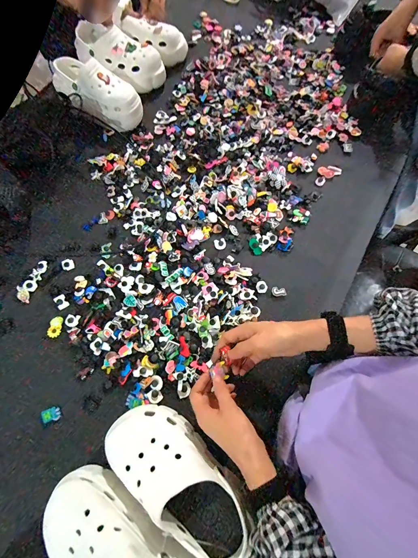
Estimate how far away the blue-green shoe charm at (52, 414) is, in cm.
46.3
